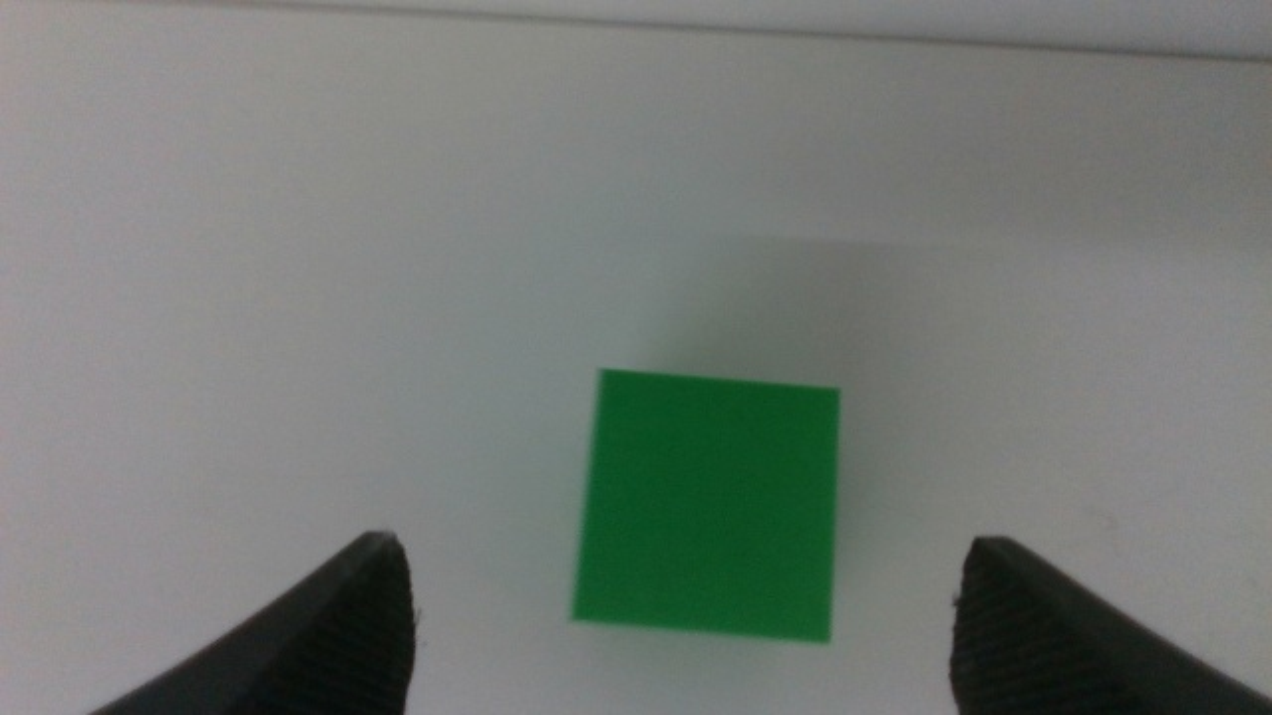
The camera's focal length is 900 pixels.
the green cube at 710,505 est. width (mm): 50
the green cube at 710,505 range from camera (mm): 178
